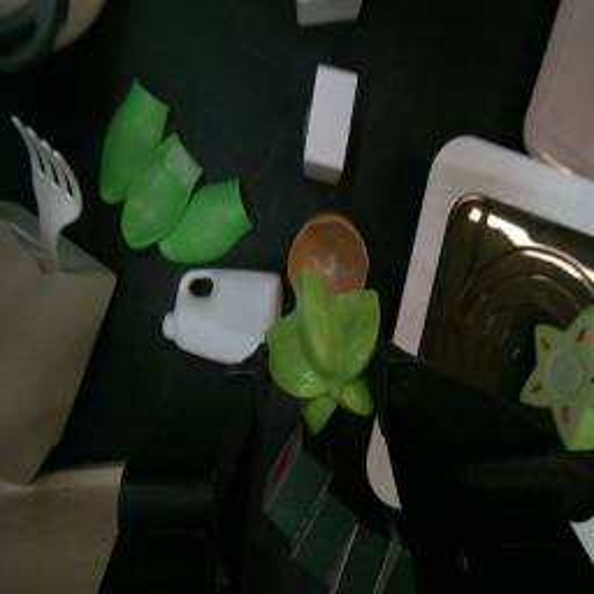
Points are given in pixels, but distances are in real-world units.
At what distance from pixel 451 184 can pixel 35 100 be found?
10.07 inches

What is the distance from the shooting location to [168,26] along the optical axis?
225mm

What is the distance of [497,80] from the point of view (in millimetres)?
226

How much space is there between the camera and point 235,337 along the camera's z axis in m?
0.21

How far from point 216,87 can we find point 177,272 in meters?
0.09

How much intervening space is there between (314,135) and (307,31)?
0.07 m

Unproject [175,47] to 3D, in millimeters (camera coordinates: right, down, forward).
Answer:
(-77, -118, 226)

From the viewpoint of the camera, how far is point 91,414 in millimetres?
239

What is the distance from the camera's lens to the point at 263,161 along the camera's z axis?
0.23 meters

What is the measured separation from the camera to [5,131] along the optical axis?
0.23 m

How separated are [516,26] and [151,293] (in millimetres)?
262

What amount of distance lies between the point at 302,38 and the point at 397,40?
0.06 meters

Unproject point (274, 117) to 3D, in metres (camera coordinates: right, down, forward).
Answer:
(-0.015, -0.086, 0.227)

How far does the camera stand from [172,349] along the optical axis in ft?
0.77

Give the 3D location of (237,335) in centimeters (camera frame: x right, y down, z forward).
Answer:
(-3.5, 1.6, 21.4)

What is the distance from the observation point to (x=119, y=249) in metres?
0.23

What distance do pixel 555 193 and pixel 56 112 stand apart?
0.976 ft

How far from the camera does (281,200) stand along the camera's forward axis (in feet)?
0.75
